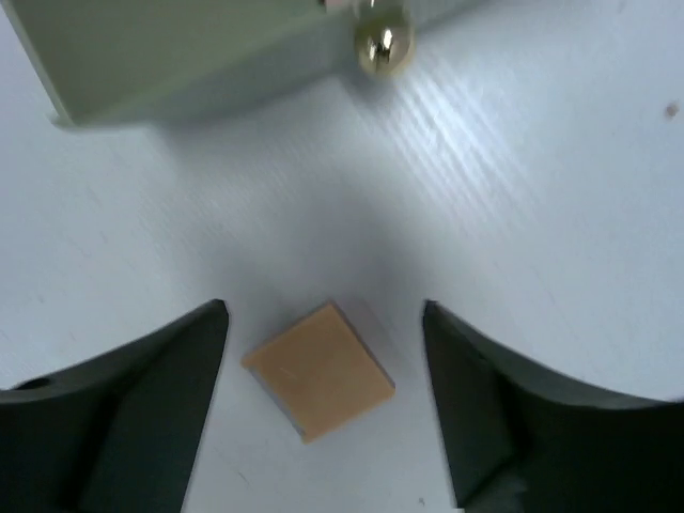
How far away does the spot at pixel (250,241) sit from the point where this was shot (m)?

0.237

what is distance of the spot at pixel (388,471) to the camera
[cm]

26.9

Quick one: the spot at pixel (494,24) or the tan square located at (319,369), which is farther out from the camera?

tan square located at (319,369)

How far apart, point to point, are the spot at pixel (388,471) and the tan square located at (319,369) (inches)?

3.5

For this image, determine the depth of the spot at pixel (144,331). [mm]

259

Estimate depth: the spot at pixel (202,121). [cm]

22.2

